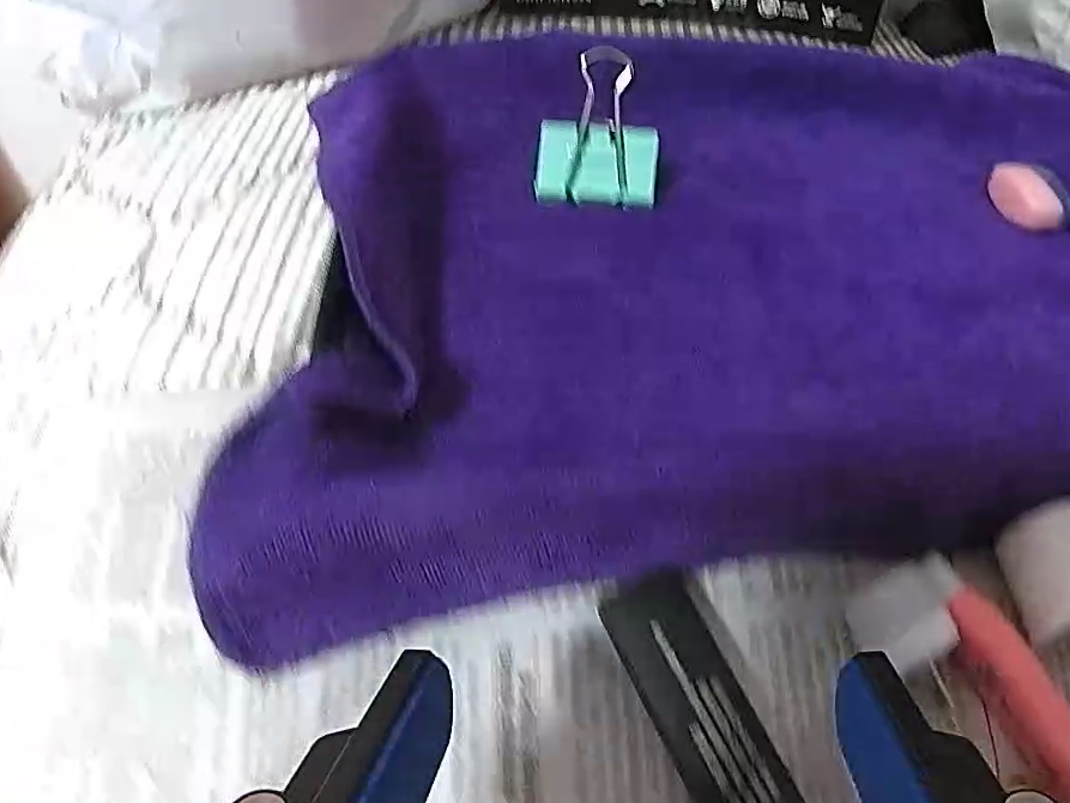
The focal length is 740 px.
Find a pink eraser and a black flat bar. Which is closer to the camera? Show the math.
Pink eraser: pixel (1027, 195), depth: about 25.9 cm
Black flat bar: pixel (714, 731), depth: about 15.2 cm
Depths: 15.2 < 25.9
Closer to the camera: black flat bar
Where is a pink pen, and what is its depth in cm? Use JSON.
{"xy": [1027, 696], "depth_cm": 15.7}
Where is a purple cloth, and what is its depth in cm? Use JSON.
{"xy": [714, 342], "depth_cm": 21.8}
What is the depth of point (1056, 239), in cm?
26.9
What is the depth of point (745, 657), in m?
0.174
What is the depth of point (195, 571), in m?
0.145
